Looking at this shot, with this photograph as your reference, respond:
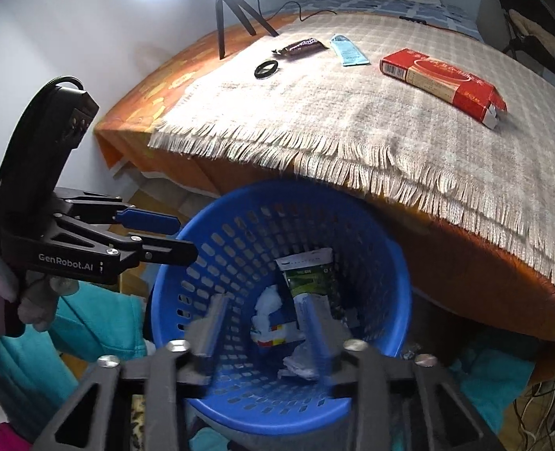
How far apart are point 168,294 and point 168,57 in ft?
2.882

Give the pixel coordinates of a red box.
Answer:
(444, 82)

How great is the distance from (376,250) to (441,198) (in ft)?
0.286

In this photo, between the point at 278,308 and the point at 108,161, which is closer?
the point at 278,308

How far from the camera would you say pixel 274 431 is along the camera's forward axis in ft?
0.436

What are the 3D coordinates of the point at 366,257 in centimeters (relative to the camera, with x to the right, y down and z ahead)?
(9.9, 3.5, 25.5)

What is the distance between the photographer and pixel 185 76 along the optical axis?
0.433m

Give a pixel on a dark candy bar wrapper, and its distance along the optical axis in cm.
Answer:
[303,45], 29.5 cm

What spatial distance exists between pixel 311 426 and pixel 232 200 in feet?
0.773

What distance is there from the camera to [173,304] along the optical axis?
24.0 cm

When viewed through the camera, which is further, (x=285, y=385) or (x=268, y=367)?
(x=268, y=367)

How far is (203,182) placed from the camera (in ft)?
1.284

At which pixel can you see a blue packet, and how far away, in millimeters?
(348,51), 265 millimeters

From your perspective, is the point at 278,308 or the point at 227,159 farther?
the point at 278,308

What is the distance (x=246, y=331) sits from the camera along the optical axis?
0.386 metres

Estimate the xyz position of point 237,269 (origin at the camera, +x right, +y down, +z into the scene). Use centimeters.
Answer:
(-5.9, 6.5, 34.7)

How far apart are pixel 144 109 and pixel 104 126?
0.210 metres

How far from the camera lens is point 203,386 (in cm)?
6.2

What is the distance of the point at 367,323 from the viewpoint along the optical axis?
30.9 cm

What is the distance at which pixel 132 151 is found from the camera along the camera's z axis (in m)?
0.481

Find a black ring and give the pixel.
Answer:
[267,69]
